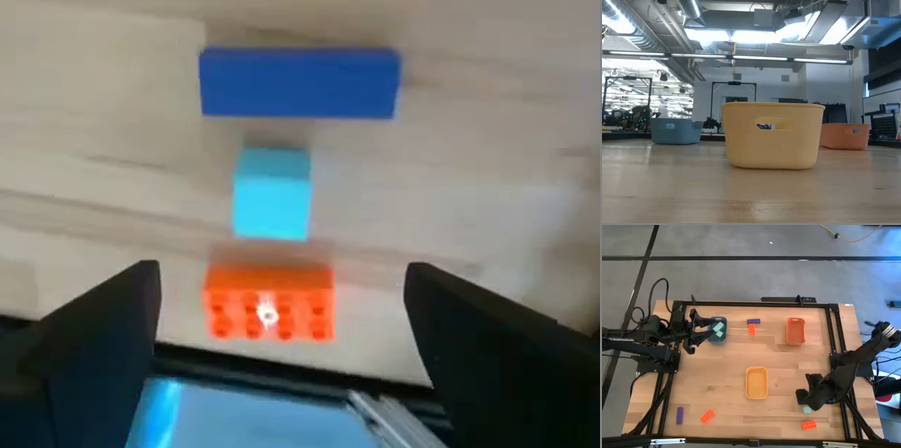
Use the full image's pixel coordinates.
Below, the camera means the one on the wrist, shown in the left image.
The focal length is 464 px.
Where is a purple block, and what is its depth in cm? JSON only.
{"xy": [300, 82], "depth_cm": 17.5}
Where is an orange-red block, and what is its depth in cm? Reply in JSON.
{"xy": [266, 299], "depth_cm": 22.8}
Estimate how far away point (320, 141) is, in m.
0.202
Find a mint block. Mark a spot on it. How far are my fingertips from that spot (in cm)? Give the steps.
Where the fingertips would meet: pixel (288, 273), depth ~ 10.9 cm
Mint block: pixel (272, 193), depth ~ 18.7 cm
Forward = object depth - fingertip depth = 18.7 - 10.9 = 7.8 cm
Right of the fingertips ~ 0.1 cm
Down from the fingertips ~ -1.9 cm
Straight-line distance = sqrt(forward**2 + right**2 + down**2) = sqrt(7.8**2 + 0.1**2 + (-1.9)**2) = 8.0 cm
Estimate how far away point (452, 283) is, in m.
0.090
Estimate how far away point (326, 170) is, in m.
0.209
